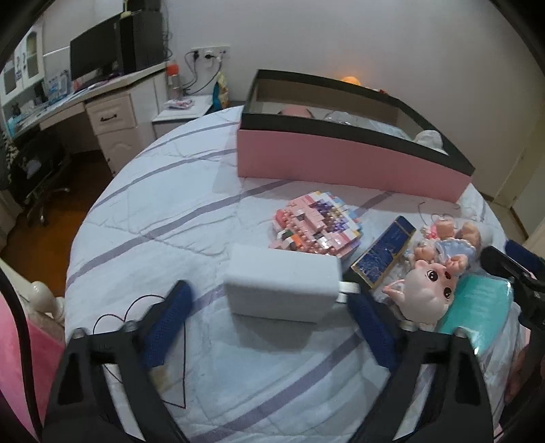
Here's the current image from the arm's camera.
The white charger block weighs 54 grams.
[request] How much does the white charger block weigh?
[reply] The white charger block weighs 54 grams.
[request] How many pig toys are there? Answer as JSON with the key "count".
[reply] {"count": 1}
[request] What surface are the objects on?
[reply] They are on a white cloth with grey stripes.
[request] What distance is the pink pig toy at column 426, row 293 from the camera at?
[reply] about 8.8 cm
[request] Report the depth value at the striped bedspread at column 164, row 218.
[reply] about 13.5 cm
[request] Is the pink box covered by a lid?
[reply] No, it's open.
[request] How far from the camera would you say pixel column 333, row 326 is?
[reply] about 9.8 cm
